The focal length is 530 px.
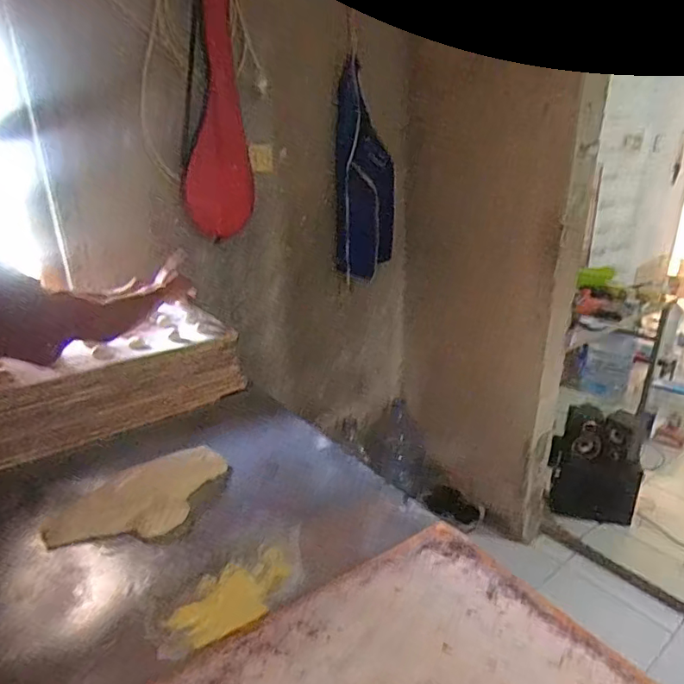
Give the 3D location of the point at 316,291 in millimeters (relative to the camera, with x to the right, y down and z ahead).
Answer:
(-96, -200, 2134)

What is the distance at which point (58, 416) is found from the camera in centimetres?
110.5

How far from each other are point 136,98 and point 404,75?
91.4 centimetres

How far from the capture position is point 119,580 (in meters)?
0.786

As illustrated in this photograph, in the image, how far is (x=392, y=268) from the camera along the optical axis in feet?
7.414

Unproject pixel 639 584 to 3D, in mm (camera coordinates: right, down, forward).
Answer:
(1115, 907, 1889)

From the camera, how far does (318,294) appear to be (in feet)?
7.030

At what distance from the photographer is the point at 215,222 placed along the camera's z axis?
5.807 ft

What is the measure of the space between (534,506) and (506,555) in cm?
24.4

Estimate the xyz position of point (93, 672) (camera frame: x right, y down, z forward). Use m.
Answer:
(-0.302, 0.404, 0.647)

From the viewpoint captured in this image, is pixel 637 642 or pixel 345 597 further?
pixel 637 642

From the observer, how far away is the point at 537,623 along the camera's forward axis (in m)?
0.655

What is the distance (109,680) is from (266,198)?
1.532m

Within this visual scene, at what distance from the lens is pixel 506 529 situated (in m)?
2.118

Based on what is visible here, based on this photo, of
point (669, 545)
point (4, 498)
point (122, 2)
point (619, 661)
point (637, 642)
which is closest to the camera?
point (619, 661)

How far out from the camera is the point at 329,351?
2.225 metres

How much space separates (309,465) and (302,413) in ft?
3.780

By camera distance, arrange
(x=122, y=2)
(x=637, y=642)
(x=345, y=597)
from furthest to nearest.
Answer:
(x=637, y=642) → (x=122, y=2) → (x=345, y=597)

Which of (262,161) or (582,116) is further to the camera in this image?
(262,161)

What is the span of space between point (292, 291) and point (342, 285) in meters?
0.231

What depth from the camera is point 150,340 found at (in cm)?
128.5

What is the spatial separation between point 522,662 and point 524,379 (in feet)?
5.662

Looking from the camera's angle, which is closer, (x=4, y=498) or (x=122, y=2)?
(x=4, y=498)
